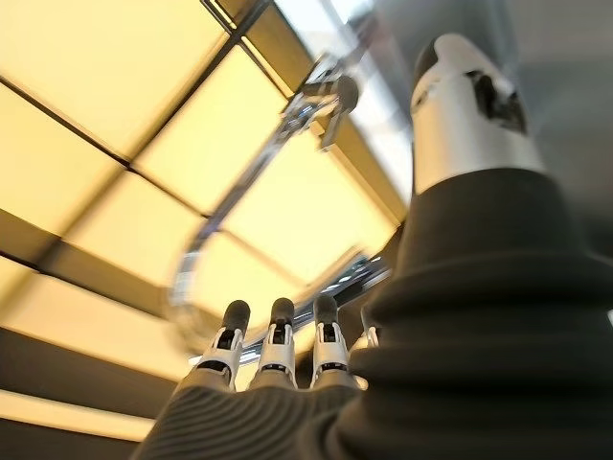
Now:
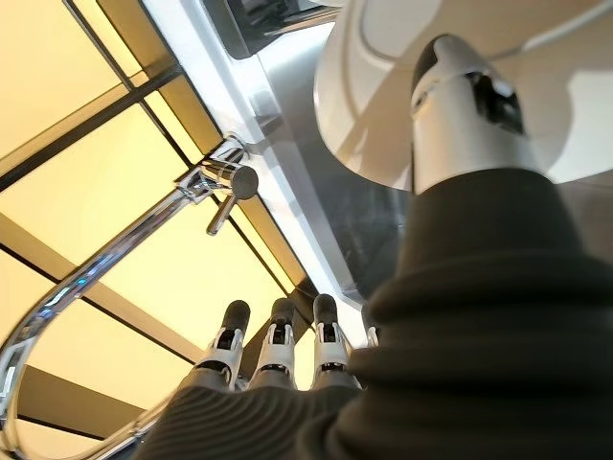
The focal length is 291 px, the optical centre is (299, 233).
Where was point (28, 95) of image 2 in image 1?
[156, 55]
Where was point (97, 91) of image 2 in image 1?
[204, 40]
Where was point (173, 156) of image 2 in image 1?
[271, 92]
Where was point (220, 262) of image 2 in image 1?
[323, 199]
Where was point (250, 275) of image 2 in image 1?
[351, 212]
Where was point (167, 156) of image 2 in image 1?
[265, 93]
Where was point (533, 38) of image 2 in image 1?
out of view
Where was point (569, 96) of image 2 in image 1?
out of view
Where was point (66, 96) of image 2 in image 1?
[183, 50]
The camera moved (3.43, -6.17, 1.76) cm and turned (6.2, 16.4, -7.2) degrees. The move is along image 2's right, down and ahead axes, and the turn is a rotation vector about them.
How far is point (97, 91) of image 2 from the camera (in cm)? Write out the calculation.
In image 1: (204, 40)
Lens distortion: small
With the camera's turn undone = (204, 40) rotated by (-6.2, -16.4, 7.2) degrees = (137, 45)
Shift in y = 45 - 91 = -46 px
Pixels from centre = 45 - 233 = -188 px
Depth = (focal length * move down - pixels from centre * move ahead) / shift = (291 * (-6.17) - (-188) * 1.76) / (-46) = (-1795.47 - (-330.88)) / (-46) = -1464.59 / (-46) = 31.8 cm
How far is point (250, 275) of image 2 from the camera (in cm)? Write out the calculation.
In image 1: (351, 212)
Lens distortion: small
With the camera's turn undone = (351, 212) rotated by (-6.2, -16.4, 7.2) degrees = (267, 245)
Shift in y = 245 - 275 = -30 px
Pixels from centre = 245 - 233 = 12 px
Depth = (focal length * move down - pixels from centre * move ahead) / shift = (291 * (-6.17) - 12 * 1.76) / (-30) = (-1795.47 - 21.12) / (-30) = -1816.59 / (-30) = 60.6 cm
